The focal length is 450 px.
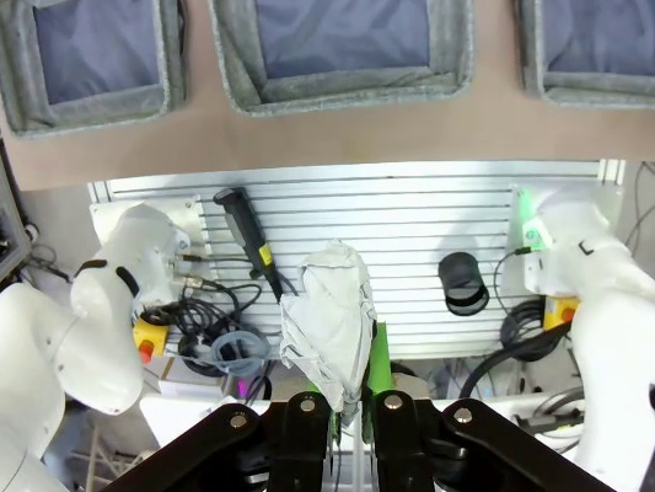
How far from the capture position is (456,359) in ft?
3.318

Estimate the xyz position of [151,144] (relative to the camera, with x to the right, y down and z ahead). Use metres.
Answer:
(-0.259, -0.149, 0.612)

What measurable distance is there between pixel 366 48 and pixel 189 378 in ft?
2.869

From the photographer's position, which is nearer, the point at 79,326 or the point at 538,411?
the point at 79,326

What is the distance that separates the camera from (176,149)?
61.5 cm

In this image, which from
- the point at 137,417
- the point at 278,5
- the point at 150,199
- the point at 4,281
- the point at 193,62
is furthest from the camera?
the point at 137,417

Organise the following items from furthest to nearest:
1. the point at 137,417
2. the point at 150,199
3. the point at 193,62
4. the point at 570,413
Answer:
the point at 137,417 > the point at 570,413 > the point at 150,199 > the point at 193,62

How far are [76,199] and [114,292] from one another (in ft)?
4.188

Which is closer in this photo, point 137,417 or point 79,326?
point 79,326

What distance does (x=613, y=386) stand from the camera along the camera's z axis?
44.1 centimetres

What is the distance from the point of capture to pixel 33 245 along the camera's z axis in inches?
70.18

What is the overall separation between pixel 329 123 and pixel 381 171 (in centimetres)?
20.4

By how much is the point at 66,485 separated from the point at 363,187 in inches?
114.83

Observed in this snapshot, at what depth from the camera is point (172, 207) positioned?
0.816 meters

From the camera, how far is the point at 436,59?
1.693 feet

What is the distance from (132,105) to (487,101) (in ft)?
1.605

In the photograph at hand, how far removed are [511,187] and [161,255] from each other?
0.648 meters

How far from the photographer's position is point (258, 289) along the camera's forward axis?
896mm

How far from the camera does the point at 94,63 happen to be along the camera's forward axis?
54.4 centimetres

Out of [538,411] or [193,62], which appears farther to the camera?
[538,411]

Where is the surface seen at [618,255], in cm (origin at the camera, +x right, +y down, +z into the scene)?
(44.4, 1.6, 58.0)

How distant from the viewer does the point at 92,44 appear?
0.530 m

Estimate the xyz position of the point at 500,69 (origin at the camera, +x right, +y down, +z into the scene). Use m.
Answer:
(0.228, -0.231, 0.524)
